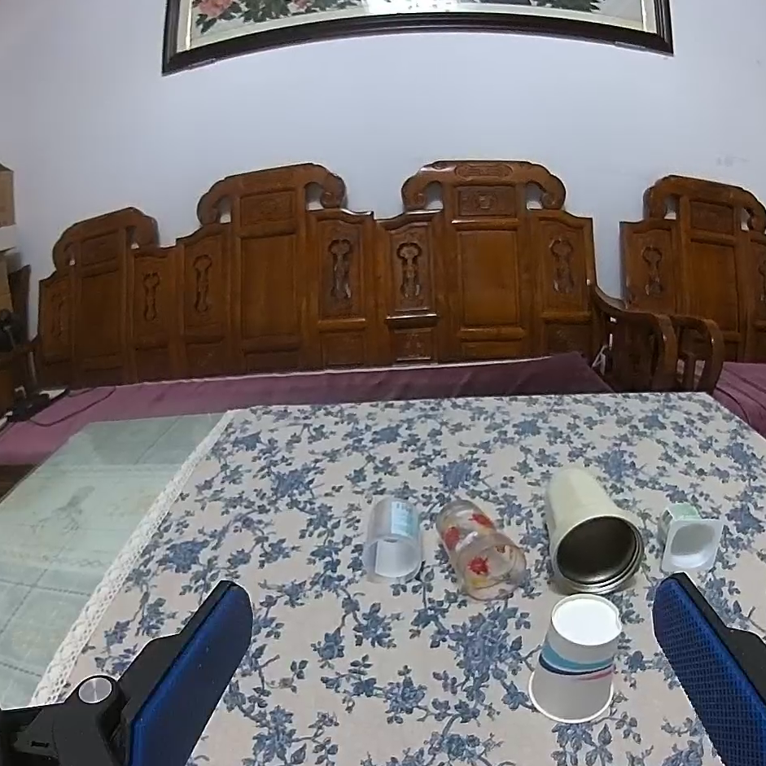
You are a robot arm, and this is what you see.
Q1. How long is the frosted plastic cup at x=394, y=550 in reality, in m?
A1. 0.091 m

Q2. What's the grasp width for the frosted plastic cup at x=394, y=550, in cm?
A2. 5.4 cm

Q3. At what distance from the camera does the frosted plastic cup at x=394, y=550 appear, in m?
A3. 0.491 m

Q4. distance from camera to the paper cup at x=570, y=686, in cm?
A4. 32.2 cm

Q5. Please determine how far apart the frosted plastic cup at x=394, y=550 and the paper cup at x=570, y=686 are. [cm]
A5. 23.1 cm

